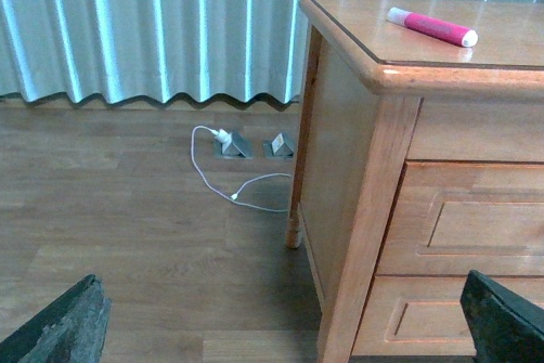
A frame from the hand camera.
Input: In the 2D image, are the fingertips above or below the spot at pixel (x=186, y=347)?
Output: above
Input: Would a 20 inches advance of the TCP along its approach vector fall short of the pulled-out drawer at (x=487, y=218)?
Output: no
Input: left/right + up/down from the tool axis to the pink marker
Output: right: 7.9 inches / up: 0.2 inches
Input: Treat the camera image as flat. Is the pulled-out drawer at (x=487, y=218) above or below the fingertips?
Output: above
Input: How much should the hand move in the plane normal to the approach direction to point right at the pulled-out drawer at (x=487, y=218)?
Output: right: 10.2 inches / down: 6.8 inches
